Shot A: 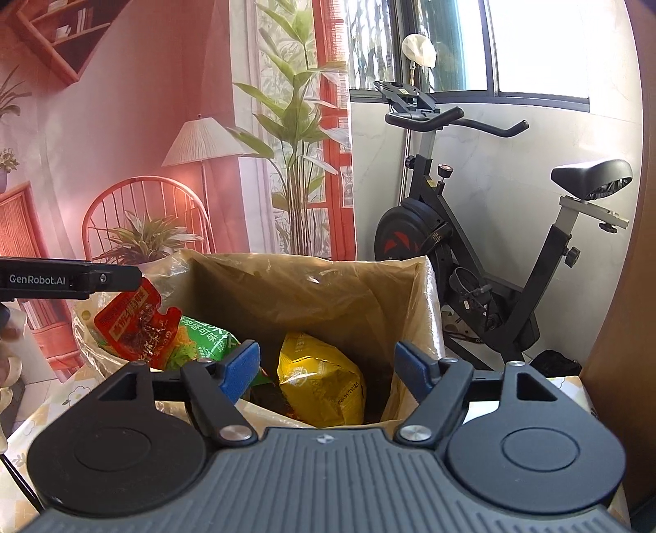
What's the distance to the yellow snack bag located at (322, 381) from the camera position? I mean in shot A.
The depth is 26.6cm.
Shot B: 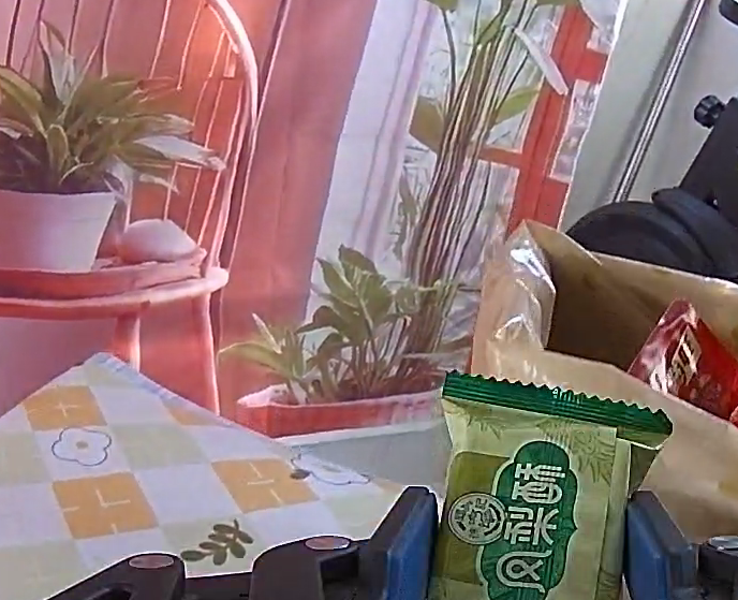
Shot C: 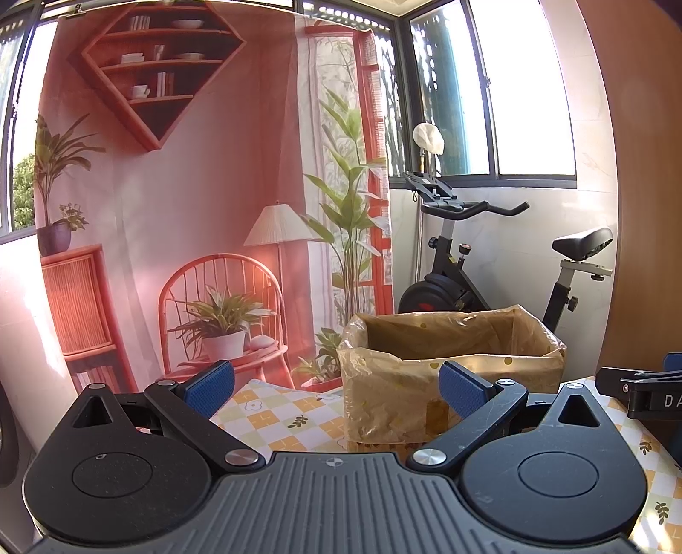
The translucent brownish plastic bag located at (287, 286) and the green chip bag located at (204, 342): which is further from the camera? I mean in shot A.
The translucent brownish plastic bag lies farther out.
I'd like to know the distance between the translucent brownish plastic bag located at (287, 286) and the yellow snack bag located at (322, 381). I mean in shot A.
Around 10.7cm, point to point.
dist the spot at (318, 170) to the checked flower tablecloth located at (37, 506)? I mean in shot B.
Roughly 55.1cm.
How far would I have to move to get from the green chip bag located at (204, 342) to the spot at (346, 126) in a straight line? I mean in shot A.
Estimated: 89.8cm.
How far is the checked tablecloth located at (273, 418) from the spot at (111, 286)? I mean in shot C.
Approximately 56.9cm.
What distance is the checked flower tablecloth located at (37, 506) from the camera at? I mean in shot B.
It's about 45.0cm away.
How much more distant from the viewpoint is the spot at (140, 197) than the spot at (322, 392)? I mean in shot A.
That's about 46.0cm.
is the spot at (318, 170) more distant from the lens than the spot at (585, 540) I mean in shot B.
yes
